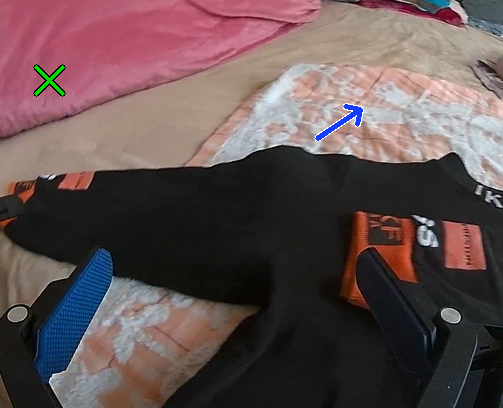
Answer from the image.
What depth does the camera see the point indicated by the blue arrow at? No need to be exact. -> Roughly 0.40 m from the viewpoint.
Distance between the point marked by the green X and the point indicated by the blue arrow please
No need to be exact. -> Estimated: 0.49 m.
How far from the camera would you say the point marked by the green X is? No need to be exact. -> Looks like 0.38 m.
